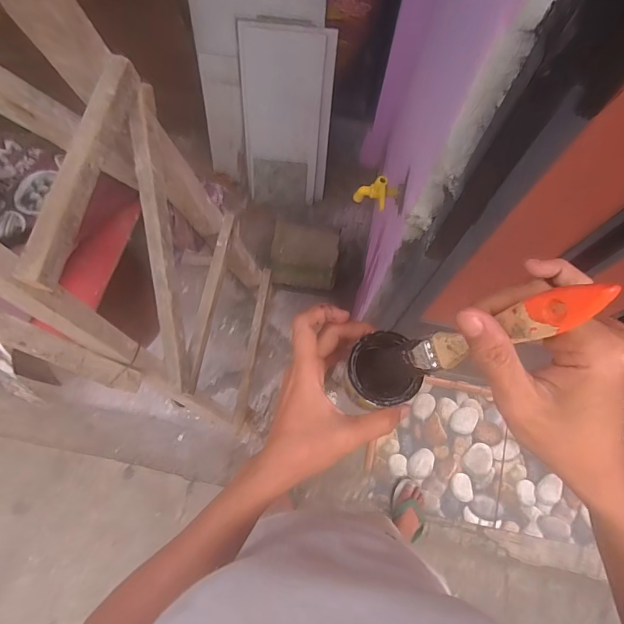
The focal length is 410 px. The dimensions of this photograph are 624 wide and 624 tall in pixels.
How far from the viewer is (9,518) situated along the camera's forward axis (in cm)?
123.1

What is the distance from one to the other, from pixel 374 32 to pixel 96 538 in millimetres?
1774

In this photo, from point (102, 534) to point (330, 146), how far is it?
1.502 metres

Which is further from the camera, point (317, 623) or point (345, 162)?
point (345, 162)

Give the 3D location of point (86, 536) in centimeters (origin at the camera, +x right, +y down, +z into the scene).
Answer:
(-68.7, 68.5, 125.8)

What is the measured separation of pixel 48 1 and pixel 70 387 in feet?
3.924

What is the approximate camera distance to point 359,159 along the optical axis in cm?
162.5

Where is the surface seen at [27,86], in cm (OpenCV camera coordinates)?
(-50.0, -39.5, 72.4)

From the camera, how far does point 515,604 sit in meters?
1.238

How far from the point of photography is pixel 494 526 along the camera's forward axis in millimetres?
1290

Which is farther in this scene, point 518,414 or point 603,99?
point 603,99

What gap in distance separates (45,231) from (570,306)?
524 mm

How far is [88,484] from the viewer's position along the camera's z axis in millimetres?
1297

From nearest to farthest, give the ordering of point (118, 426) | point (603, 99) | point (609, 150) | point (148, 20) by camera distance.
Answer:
point (603, 99), point (609, 150), point (148, 20), point (118, 426)

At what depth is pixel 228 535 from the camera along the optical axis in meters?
0.304

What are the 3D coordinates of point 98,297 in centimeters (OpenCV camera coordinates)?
(-47.9, -3.2, 92.7)

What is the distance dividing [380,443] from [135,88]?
1144 millimetres

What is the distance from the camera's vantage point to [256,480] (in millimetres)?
310

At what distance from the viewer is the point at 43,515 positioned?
48.77 inches

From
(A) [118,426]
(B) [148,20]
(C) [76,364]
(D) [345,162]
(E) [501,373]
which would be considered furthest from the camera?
(D) [345,162]

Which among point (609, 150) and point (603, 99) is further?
point (609, 150)

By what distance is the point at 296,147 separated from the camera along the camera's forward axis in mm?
1517

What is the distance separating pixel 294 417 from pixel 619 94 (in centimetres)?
36.3
